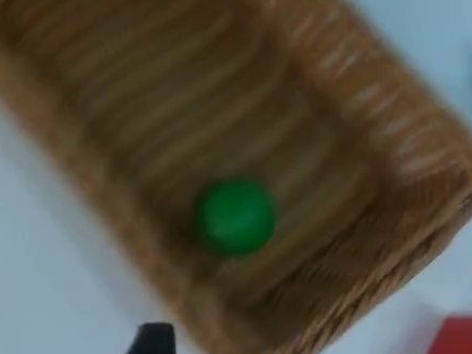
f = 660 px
the green ball at pixel column 236, row 213 grip opening: 4 centimetres.
the green ball at pixel column 236, row 213 distance to camera: 35 centimetres.
3D dist the basket at pixel column 177, row 52 to the green ball at pixel column 236, row 213: 12 centimetres.
